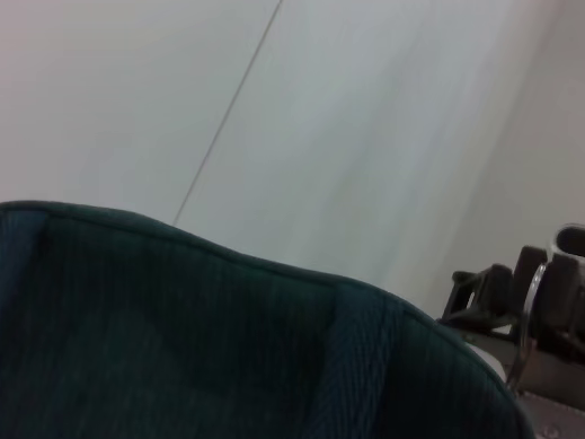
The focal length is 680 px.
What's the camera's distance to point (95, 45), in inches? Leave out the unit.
21

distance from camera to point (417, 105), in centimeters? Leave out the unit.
116

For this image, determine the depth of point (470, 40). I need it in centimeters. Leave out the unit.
128

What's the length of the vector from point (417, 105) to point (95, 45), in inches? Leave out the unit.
29

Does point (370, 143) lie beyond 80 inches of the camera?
Nope.

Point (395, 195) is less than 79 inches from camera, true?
Yep.

